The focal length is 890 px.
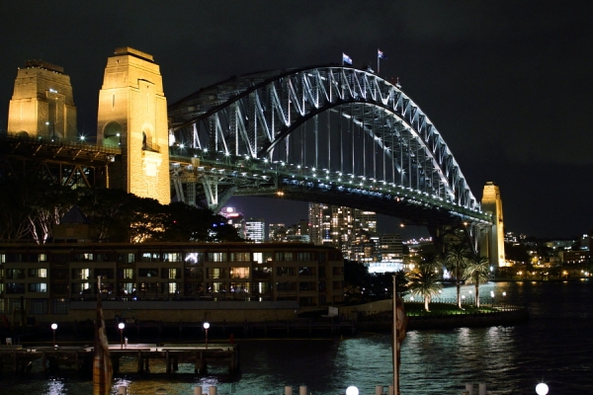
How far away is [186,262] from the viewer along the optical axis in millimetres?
73375

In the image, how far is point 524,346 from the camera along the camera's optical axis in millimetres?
64500

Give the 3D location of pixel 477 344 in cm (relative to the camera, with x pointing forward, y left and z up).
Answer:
(6475, -1313, -1062)

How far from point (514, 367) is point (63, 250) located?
1493 inches

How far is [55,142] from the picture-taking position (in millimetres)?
78062

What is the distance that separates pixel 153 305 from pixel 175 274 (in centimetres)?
352

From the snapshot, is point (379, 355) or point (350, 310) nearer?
point (379, 355)

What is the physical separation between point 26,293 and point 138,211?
12159 millimetres

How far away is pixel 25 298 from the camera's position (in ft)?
237

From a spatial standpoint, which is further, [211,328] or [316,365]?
[211,328]

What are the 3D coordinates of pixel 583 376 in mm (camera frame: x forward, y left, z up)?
(51719, -16599, -10371)

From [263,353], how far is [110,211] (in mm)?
25769

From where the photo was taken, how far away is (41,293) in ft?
237

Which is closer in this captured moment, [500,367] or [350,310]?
[500,367]

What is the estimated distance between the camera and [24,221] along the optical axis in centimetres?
7762

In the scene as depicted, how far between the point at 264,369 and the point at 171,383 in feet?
20.5

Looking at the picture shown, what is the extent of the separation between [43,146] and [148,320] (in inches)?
743

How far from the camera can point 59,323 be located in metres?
70.4

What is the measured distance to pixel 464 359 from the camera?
5669 centimetres

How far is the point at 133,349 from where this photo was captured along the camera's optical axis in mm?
51281

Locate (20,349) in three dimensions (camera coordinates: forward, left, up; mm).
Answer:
(52406, 16183, -8888)
